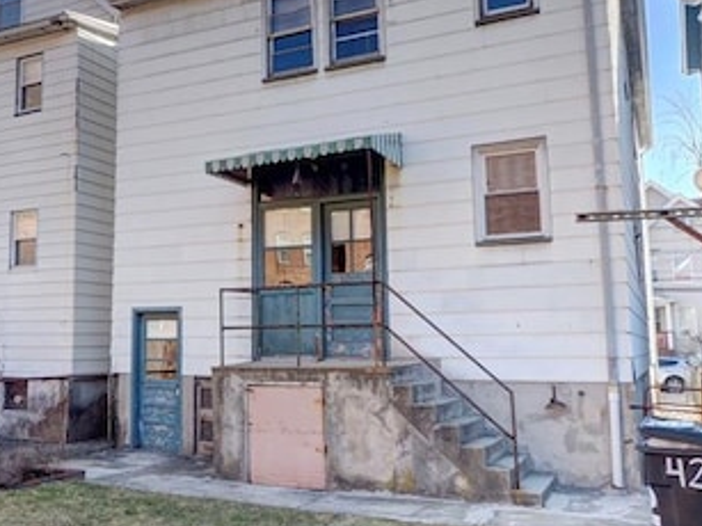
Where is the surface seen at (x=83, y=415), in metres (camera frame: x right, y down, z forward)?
(-4.71, 2.68, 12.59)

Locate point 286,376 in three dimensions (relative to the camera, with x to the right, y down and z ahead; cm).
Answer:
(-84, 142, 944)

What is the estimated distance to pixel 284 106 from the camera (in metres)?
11.4

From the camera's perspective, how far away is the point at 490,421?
378 inches

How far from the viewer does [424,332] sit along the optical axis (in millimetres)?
10370

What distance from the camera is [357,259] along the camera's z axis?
10842 millimetres

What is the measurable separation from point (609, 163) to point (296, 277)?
4397 millimetres

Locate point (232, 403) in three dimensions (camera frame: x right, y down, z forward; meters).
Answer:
(-1.58, 1.83, 9.69)

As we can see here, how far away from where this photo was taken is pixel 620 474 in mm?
9477

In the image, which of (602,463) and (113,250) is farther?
(113,250)

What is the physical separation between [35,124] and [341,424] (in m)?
8.38

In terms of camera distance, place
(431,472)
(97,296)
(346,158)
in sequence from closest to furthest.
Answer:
(431,472) < (346,158) < (97,296)

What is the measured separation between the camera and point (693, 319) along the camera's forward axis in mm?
34760

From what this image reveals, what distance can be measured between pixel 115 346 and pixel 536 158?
7.12m

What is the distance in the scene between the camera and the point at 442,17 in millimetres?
10610

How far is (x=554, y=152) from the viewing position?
32.5ft

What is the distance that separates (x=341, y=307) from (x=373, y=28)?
13.5 ft

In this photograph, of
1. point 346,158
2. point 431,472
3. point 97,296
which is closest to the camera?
point 431,472

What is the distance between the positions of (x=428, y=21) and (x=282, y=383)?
17.8 ft

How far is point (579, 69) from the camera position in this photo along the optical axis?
32.4 ft

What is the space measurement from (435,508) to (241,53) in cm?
737

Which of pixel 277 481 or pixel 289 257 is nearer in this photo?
pixel 277 481

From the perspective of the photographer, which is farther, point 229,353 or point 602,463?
point 229,353
